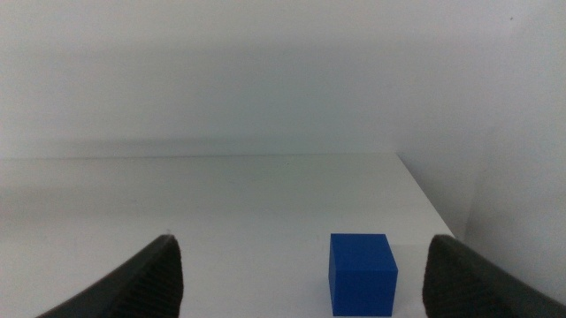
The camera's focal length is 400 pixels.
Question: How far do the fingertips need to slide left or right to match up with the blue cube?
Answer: It's 5.7 centimeters to the right.

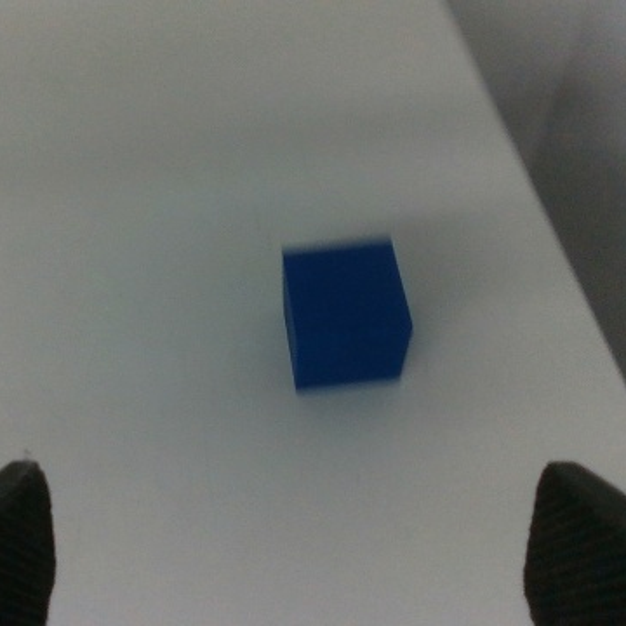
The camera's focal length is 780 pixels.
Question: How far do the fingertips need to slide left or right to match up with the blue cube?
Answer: It's 3.5 centimeters to the right.

